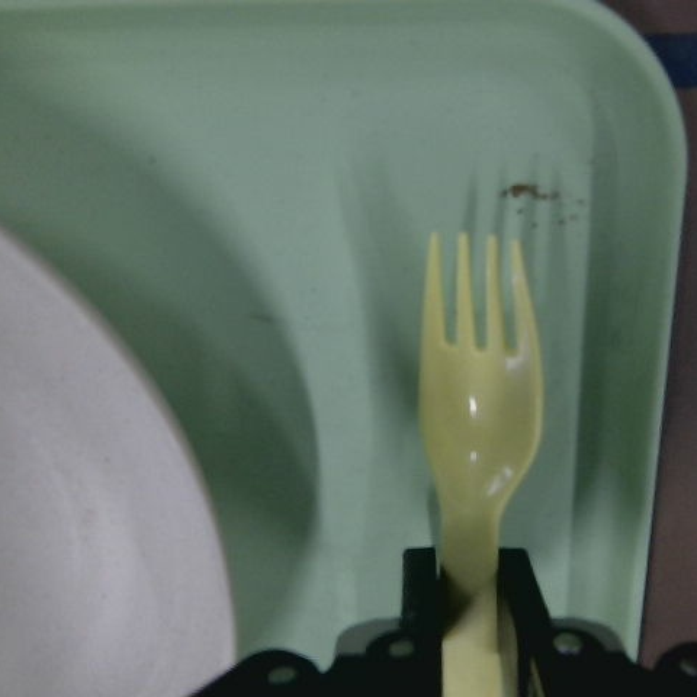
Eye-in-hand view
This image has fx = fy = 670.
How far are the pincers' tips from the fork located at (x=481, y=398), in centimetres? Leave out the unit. 5.1
